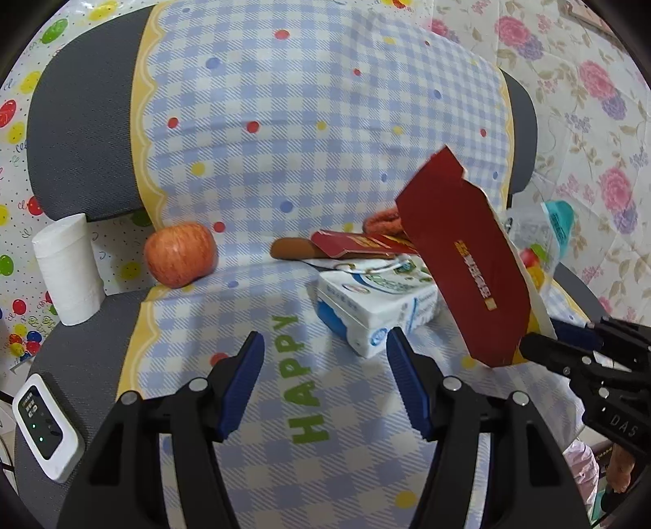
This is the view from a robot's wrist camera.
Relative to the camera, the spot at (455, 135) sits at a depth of 0.299 meters.
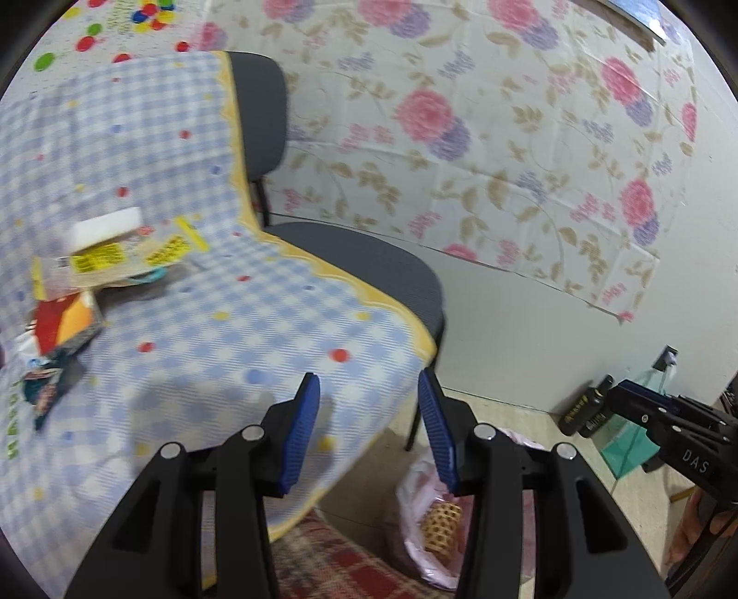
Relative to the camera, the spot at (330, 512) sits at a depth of 0.503 meters.
